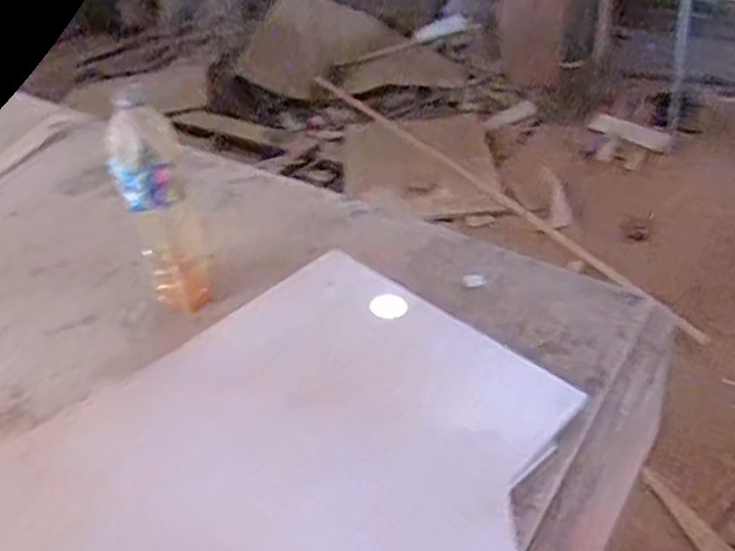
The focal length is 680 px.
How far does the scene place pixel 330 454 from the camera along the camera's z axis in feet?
2.291

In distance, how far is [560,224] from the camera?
2372 millimetres

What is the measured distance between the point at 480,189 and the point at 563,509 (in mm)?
1869

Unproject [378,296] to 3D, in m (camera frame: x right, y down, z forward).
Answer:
(0.015, 0.028, 0.918)

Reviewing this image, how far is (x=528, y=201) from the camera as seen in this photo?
2423 mm

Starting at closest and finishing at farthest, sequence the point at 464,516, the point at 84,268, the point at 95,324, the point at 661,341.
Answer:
the point at 464,516
the point at 661,341
the point at 95,324
the point at 84,268

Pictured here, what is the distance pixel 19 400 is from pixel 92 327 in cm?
14.2

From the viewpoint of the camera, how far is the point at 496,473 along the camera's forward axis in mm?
691

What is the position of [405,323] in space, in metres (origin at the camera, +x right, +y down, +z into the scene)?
(0.050, 0.064, 0.891)

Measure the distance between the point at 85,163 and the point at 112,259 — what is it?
26.5 centimetres

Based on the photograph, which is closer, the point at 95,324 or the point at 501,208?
the point at 95,324

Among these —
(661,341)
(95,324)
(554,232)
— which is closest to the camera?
(661,341)

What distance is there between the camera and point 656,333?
2.857ft

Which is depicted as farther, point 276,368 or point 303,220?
point 303,220

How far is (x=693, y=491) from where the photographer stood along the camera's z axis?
1626 mm

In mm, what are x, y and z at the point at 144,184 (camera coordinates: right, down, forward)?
(-269, -110, 818)

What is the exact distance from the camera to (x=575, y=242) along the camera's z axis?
2377 mm

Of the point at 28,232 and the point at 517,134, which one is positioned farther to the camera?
the point at 517,134

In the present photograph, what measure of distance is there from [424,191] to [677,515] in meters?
1.485

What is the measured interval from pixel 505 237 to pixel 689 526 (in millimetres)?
1175

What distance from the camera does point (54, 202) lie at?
1195 mm

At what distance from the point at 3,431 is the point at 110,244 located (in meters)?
0.370

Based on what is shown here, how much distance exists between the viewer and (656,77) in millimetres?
2336
